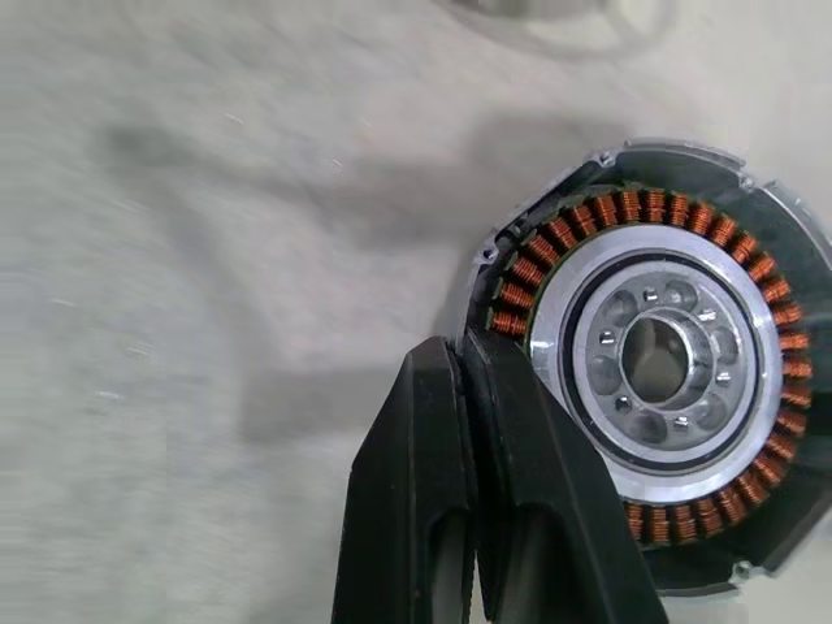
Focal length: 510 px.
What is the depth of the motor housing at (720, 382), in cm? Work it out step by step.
Actual span ≈ 9.1 cm
Opposite edges: (557, 178), (824, 512)
Span in pixels = √((824 − 557)² + (512 − 178)²) = 428 px
Depth = focal length × actual span / span in pixels = 510 × 9.1 / 428 = 10.8 cm
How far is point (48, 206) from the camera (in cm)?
11.9
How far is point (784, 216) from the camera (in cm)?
12.1
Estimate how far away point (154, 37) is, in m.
0.136
